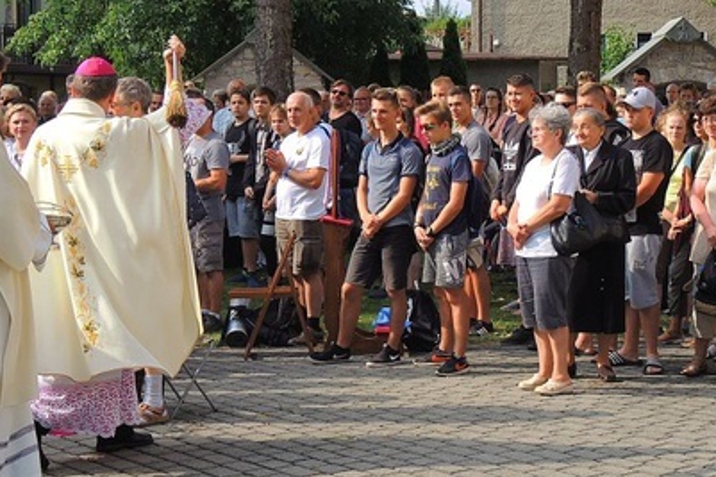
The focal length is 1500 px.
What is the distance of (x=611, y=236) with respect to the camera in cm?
963

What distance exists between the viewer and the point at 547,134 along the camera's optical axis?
9.64 m

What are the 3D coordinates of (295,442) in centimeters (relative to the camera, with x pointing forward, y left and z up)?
(831, 34, -112)

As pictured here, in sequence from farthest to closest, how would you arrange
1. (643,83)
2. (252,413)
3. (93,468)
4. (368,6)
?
(368,6) → (643,83) → (252,413) → (93,468)

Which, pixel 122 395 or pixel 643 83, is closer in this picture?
pixel 122 395

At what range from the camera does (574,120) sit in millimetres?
10048

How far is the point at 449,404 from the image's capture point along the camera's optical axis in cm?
935

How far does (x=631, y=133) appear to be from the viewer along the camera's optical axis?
437 inches

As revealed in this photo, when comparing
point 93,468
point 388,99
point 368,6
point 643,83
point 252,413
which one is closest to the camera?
point 93,468

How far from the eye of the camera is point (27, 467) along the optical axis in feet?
22.3

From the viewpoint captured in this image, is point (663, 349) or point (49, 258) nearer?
point (49, 258)

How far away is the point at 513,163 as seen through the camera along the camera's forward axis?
12.4 m

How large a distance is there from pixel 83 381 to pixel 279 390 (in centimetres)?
238

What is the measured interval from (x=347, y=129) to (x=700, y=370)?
5.12 meters

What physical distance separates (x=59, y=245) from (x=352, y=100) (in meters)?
8.47

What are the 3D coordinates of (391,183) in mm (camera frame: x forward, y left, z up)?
(10889, -246, 402)

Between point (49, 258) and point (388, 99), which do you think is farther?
point (388, 99)

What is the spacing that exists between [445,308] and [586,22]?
12173 mm

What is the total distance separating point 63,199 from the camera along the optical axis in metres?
7.94

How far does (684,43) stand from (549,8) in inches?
789

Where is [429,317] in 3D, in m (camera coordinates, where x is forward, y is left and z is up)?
(11.64, -0.55, -0.61)

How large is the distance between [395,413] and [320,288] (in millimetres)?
2577

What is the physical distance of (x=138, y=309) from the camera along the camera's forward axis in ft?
26.0
